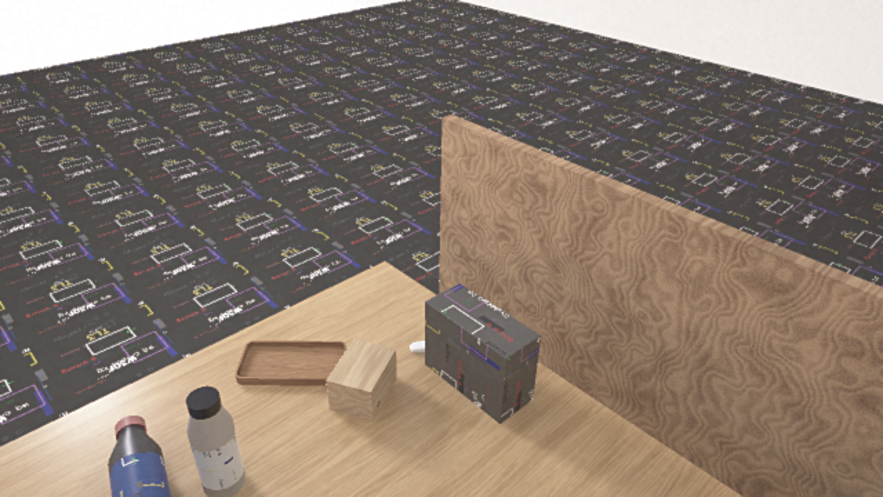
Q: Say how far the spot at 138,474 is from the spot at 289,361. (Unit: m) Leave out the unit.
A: 0.235
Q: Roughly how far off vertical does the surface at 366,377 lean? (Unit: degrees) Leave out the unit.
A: 90
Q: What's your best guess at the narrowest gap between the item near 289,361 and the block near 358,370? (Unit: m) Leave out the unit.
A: 0.006
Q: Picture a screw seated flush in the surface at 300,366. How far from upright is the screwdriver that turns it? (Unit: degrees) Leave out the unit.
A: 0
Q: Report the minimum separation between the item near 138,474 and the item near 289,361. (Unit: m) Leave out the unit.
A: 0.113
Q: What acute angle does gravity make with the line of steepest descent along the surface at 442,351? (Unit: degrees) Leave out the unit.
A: 0
